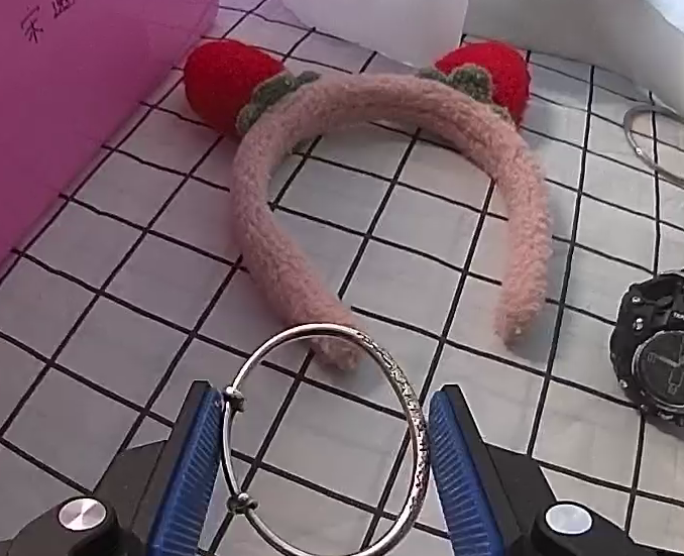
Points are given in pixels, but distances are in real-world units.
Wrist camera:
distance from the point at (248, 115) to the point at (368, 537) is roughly 19.5 cm
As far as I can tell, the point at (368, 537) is 20.7 cm from the camera.
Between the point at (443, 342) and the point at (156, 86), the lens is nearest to the point at (443, 342).
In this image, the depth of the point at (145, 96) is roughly 33.3 cm.
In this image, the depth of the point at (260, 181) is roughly 27.1 cm.
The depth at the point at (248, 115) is 28.6 cm.
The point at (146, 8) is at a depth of 28.6 cm.
